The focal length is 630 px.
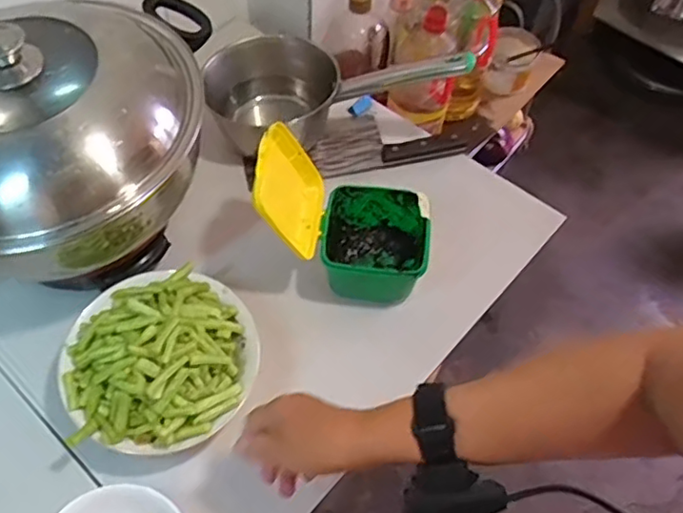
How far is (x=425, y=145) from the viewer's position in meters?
0.816

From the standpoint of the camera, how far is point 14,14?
1.971ft

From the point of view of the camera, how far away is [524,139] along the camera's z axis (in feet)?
4.307

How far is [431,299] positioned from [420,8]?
0.550 meters

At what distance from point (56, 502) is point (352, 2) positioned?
72.5 centimetres

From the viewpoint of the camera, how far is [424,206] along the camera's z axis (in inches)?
26.90

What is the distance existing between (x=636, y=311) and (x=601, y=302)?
84 millimetres

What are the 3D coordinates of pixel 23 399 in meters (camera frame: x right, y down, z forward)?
(-0.336, 0.150, 0.640)

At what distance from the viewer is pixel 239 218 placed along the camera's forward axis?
0.764m

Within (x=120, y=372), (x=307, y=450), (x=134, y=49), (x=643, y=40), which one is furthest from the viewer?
(x=643, y=40)

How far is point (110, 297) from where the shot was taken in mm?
635

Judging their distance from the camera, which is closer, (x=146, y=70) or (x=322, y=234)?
(x=146, y=70)

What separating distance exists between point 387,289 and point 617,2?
4.942 ft

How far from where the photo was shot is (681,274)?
1.517 metres

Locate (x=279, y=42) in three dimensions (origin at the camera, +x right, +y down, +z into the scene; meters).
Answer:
(-0.080, -0.270, 0.793)

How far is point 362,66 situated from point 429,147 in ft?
0.657

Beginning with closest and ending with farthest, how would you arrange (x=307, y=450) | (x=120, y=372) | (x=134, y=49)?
1. (x=307, y=450)
2. (x=120, y=372)
3. (x=134, y=49)

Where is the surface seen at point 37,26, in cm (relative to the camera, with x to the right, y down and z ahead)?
(-29.8, -22.5, 59.9)

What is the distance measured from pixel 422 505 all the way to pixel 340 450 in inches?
2.76

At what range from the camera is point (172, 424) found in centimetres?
56.0

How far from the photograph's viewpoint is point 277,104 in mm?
838

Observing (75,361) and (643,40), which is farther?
(643,40)

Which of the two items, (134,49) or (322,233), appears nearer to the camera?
(134,49)
